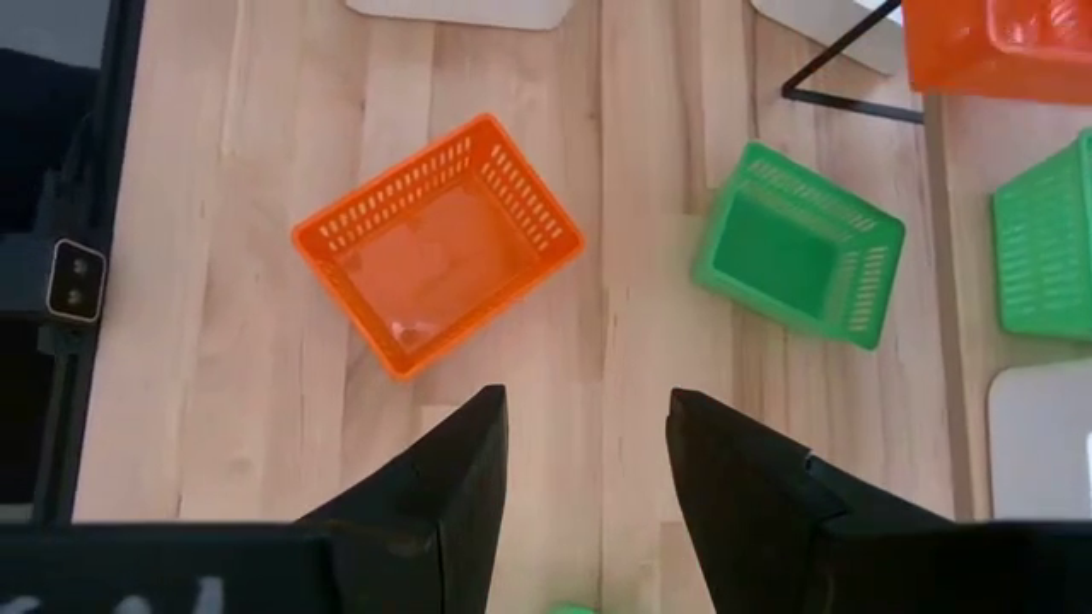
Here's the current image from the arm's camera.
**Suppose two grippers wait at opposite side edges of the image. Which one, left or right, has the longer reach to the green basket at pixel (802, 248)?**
left

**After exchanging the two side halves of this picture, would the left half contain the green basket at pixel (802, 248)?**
yes

